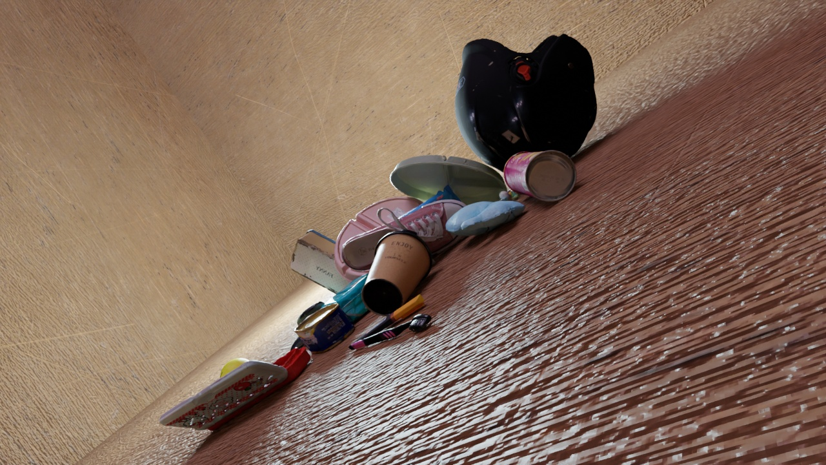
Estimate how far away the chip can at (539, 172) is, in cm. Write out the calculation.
Edges: (503, 175), (576, 175)
Real size across the view ≈ 11.0 cm
Size in the image = 576 - 503 = 73 px
Focal length ≈ 590 px
Distance = focal length * real size / size in the image = 590 * 11.0 / 73 = 88.9 cm
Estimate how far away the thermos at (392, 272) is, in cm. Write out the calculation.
Edges: (412, 231), (383, 315)
Real size across the view ≈ 13.2 cm
Size in the image = sqrt((412 - 383)^2 + (315 - 231)^2) = 89 px
Distance = focal length * real size / size in the image = 590 * 13.2 / 89 = 87.5 cm
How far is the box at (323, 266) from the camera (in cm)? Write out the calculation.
Edges: (294, 249), (351, 280)
Real size across the view ≈ 13.9 cm
Size in the image = sqrt((351 - 294)^2 + (280 - 249)^2) = 65 px
Distance = focal length * real size / size in the image = 590 * 13.9 / 65 = 126.2 cm
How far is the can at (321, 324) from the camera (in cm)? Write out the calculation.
Edges: (303, 343), (346, 315)
Real size across the view ≈ 8.5 cm
Size in the image = sqrt((346 - 303)^2 + (343 - 315)^2) = 51 px
Distance = focal length * real size / size in the image = 590 * 8.5 / 51 = 98.3 cm
